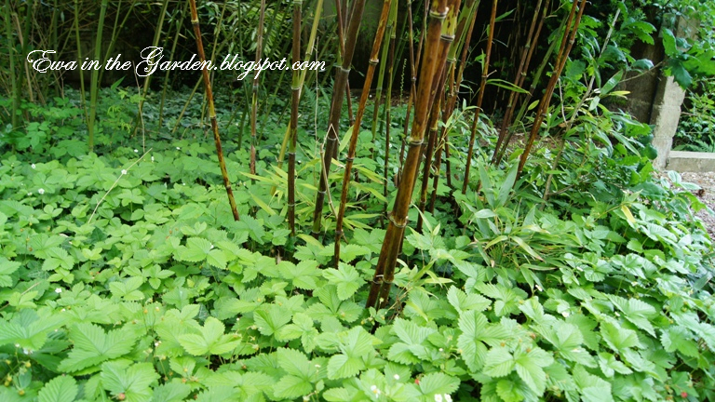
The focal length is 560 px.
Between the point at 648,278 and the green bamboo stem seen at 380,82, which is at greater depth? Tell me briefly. The green bamboo stem seen at 380,82 sits farther back.
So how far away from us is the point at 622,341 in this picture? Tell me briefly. 1.50 m or so.
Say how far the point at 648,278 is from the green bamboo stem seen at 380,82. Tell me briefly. Straight line: 1.20 m.
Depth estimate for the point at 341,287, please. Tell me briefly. I'd say 1.58 m.
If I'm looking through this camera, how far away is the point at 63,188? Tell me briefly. About 2.32 m.
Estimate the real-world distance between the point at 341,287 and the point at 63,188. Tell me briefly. Estimated: 1.41 m.
